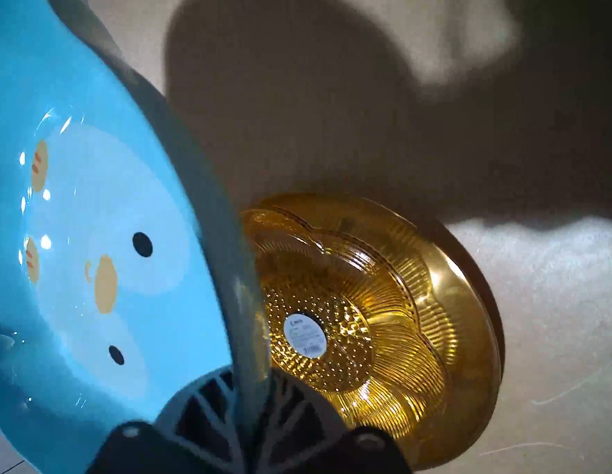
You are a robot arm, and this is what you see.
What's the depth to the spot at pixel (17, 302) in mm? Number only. 190
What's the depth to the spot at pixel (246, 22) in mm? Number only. 212
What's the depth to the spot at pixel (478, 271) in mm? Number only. 184
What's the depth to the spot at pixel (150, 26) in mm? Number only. 259
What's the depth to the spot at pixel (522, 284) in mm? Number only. 173
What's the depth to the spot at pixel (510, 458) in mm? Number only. 200
